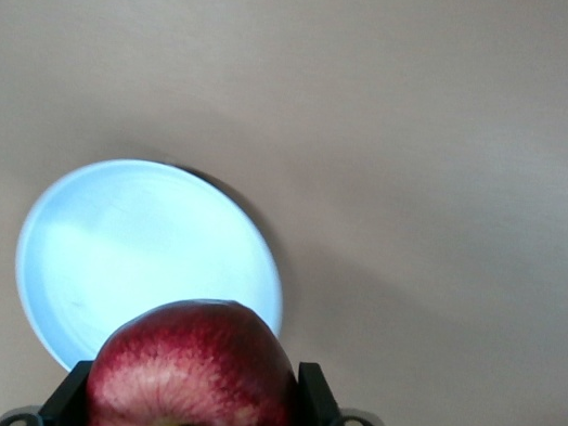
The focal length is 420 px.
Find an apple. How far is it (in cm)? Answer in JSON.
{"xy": [193, 387], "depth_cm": 11.5}
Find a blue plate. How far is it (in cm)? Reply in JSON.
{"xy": [128, 237], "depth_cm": 31.8}
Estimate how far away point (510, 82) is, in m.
0.249
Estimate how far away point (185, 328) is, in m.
0.124
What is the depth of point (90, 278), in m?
0.334
